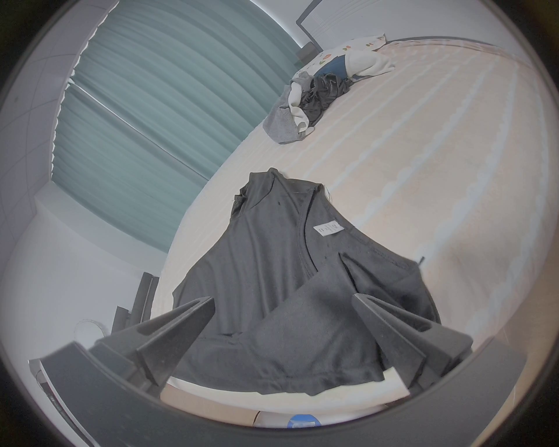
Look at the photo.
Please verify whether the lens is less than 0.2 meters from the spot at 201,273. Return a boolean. False
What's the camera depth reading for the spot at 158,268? About 1.970 meters.
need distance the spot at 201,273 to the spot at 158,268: About 2.416 meters.
